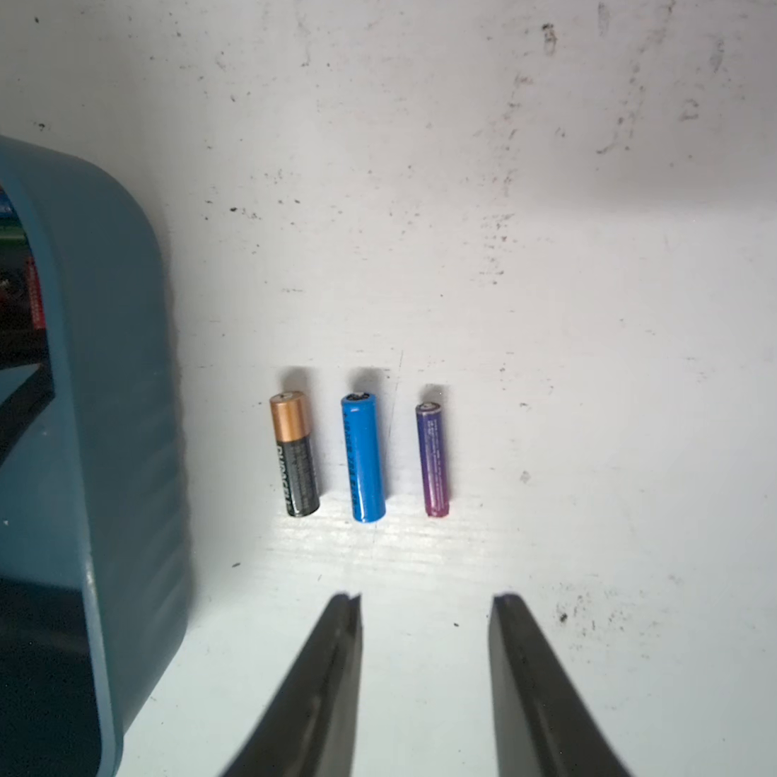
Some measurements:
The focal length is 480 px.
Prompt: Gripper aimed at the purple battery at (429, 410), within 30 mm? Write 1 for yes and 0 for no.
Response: 1

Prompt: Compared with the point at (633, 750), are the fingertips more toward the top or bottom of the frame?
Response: top

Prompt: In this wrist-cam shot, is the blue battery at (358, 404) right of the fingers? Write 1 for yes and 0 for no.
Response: 0

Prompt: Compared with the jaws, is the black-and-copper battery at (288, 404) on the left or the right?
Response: left

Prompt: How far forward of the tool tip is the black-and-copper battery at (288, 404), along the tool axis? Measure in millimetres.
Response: 96 mm

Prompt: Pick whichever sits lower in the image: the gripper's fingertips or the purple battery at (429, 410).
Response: the gripper's fingertips

